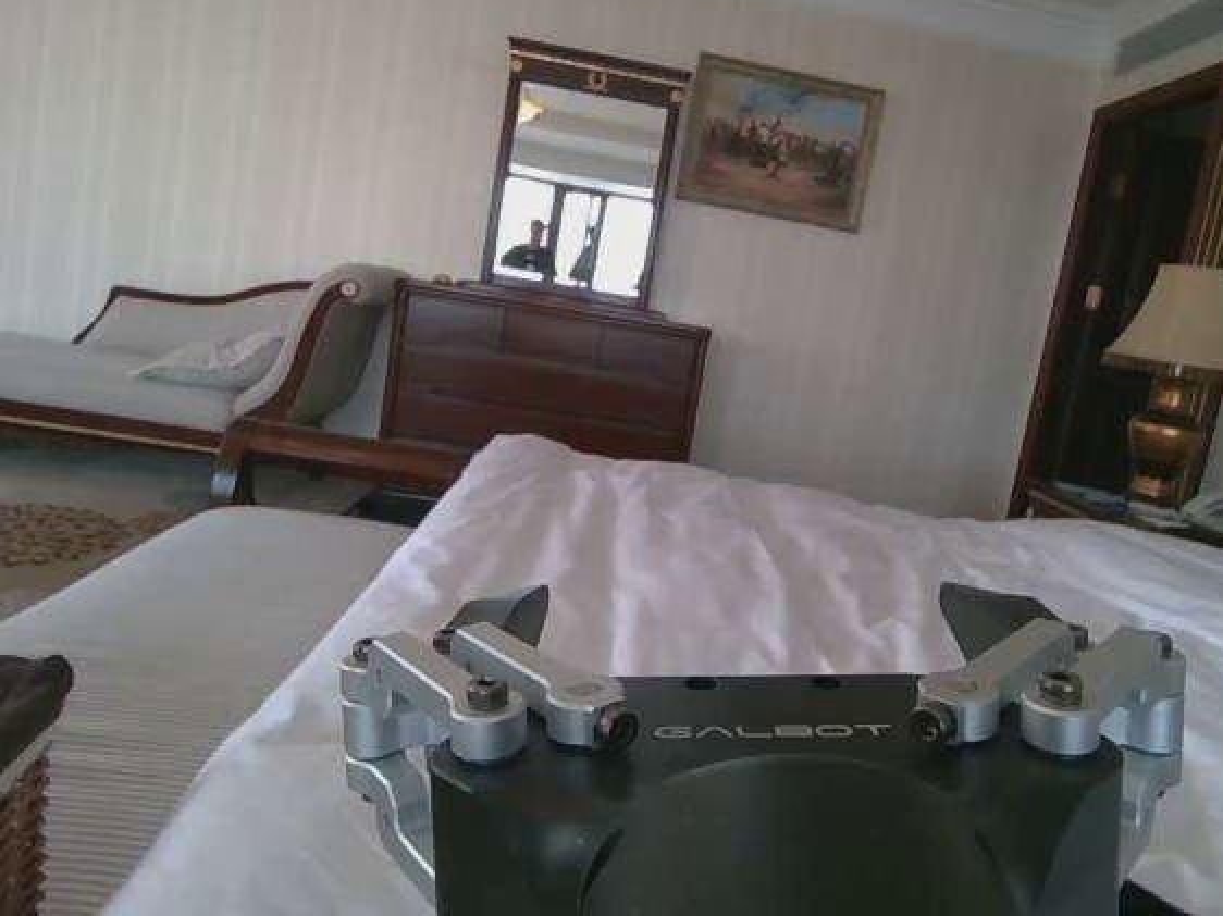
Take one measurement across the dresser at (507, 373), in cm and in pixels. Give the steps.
True size: about 113.7 cm
Endpoints: (389, 356), (697, 402)
Apparent size = sqrt((697 - 389)^2 + (402 - 356)^2) = 311 px
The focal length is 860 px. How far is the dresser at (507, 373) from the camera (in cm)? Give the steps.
Depth = focal length * true size / apparent size = 860 * 113.7 / 311 = 314.4 cm
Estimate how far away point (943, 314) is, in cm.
380.5
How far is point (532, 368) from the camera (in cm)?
316.9
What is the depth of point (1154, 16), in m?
3.398
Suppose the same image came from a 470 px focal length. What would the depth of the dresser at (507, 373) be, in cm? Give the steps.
Depth = focal length * true size / apparent size = 470 * 113.7 / 311 = 171.8 cm
